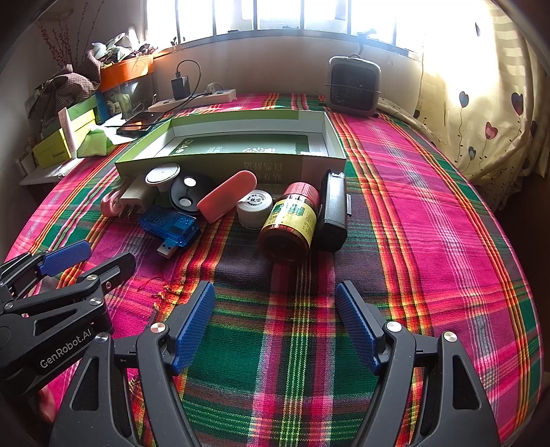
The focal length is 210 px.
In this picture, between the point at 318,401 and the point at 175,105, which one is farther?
the point at 175,105

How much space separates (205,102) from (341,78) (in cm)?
34.4

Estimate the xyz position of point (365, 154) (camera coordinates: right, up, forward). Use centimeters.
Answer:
(12.1, 10.1, 24.8)

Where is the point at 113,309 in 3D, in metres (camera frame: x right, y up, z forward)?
(-0.112, -0.055, 0.108)

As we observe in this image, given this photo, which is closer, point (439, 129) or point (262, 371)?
point (262, 371)

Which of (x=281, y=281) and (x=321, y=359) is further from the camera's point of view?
(x=281, y=281)

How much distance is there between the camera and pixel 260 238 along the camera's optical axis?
4.97 inches

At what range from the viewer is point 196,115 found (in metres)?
0.276

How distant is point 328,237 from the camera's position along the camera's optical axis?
0.131 meters

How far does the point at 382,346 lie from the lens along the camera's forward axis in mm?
63

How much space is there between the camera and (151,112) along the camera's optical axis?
424mm

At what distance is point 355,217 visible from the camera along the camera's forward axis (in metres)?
0.168

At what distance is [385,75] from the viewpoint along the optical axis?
43.8 cm

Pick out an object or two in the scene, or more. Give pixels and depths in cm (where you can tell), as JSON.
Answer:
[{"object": "curtain", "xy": [481, 113]}, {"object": "blue USB tester", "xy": [171, 225], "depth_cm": 14.5}, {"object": "open green cardboard box", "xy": [220, 164], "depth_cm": 17.7}, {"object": "plaid cloth", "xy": [430, 224], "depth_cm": 16.2}, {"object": "red lid", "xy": [303, 192], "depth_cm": 14.4}, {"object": "white cap", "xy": [254, 209], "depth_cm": 14.8}]

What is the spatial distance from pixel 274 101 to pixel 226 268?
465 millimetres

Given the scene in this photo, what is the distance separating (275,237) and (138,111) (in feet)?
2.495

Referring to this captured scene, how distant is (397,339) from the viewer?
0.062 meters
